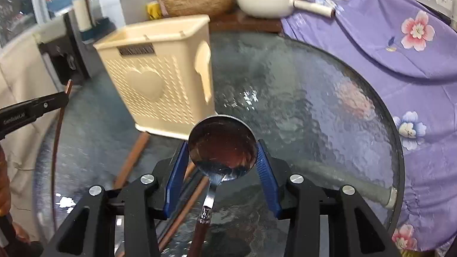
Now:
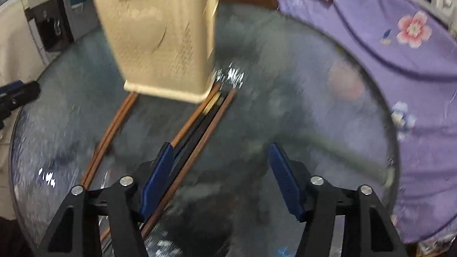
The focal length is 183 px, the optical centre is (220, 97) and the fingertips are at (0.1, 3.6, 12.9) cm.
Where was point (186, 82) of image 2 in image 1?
[188, 123]
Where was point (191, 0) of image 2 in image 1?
[180, 57]
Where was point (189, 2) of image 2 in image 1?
[179, 59]
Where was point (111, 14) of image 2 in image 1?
[115, 68]
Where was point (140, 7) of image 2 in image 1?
[138, 64]
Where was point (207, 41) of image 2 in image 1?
[203, 87]
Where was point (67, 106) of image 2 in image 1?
[87, 141]
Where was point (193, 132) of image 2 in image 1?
[201, 166]
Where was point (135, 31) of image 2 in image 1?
[137, 83]
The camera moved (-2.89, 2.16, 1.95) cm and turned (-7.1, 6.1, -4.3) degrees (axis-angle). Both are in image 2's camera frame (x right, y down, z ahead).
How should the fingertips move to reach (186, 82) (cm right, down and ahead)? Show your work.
Match in image 1: (188, 123)
Lens distortion: small
With the camera's turn undone = (188, 123) rotated by (7.1, -6.1, 4.3) degrees = (167, 97)
Shift in x = 167 − 186 = -19 px
Pixels from centre = 167 − 220 = -53 px
Depth = (focal length × move right − pixels from centre × move ahead) / shift = (183 × (-2.89) − (-53) × 1.95) / (-19) = (-528.87 − (-103.35)) / (-19) = -425.52 / (-19) = 22.4 cm
Right of the camera ≈ -4.3 cm
Down from the camera ≈ -1.9 cm
From the fingertips = (right, down, depth) − fingertips = (-4.3, -1.9, 22.4) − (0.1, 3.6, 12.9) = (-4.4, -5.5, 9.5) cm
Between the fingers? no
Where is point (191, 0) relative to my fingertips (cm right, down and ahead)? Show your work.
Match in image 1: (180, 57)
Lens distortion: large, but it mostly cancels out here
With the camera's turn undone = (180, 57) rotated by (7.1, -6.1, 4.3) degrees = (161, 27)
Shift in x = 161 − 191 = -30 px
Pixels from centre = 161 − 220 = -59 px
Depth = (focal length × move right − pixels from centre × move ahead) / shift = (183 × (-2.89) − (-59) × 1.95) / (-30) = (-528.87 − (-115.05)) / (-30) = -413.82 / (-30) = 13.8 cm
Right of the camera ≈ -2.5 cm
Down from the camera ≈ -8.2 cm
From the fingertips = (right, down, depth) − fingertips = (-2.5, -8.2, 13.8) − (0.1, 3.6, 12.9) = (-2.6, -11.8, 0.9) cm
Between the fingers? no
